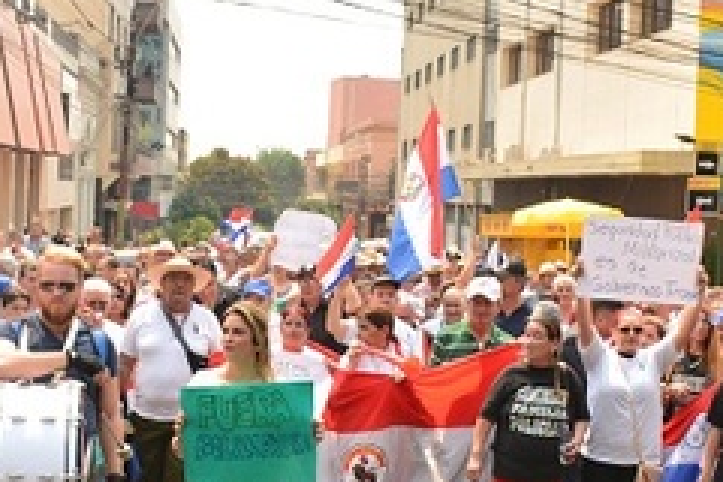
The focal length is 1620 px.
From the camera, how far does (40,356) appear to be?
6834mm

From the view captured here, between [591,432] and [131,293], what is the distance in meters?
4.93

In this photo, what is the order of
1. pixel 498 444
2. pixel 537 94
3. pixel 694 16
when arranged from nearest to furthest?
pixel 498 444 → pixel 694 16 → pixel 537 94

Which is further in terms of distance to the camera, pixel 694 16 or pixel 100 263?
pixel 694 16

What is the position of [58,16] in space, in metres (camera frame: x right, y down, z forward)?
(-10.67, -7.91, 57.19)

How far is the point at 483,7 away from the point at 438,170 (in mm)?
46897

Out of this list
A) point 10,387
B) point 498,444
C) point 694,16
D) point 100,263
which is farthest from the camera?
point 694,16

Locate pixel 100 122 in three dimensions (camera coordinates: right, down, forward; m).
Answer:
(-10.35, -4.72, 64.37)

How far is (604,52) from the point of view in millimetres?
41965

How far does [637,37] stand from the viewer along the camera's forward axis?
127 feet

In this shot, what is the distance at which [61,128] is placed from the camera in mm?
44932

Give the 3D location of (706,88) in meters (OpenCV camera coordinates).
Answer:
(7.52, -3.32, 35.28)

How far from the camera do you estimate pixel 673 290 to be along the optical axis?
10064 millimetres

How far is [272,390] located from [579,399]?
2.94m

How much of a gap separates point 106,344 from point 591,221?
373 cm

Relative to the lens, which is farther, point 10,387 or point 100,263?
point 100,263

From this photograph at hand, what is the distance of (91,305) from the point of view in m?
10.1

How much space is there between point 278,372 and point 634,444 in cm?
216

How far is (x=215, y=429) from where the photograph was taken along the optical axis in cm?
663

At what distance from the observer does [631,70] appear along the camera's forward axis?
128 feet

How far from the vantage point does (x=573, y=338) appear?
9.85 metres

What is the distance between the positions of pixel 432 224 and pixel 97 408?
8202 mm

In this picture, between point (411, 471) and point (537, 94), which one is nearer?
point (411, 471)
